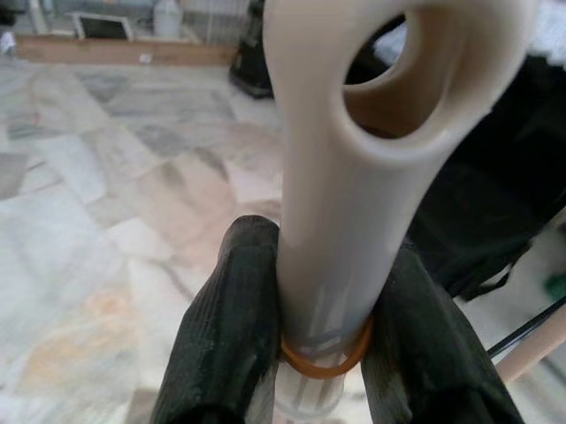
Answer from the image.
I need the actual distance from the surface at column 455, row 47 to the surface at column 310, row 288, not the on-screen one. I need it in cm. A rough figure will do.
5

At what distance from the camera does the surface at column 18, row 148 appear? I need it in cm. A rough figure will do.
111

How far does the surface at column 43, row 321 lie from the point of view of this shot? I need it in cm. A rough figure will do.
78

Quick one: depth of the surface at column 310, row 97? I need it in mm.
62

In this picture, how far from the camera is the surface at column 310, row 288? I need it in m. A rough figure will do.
0.06

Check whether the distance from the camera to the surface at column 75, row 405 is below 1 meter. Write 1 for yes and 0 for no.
1

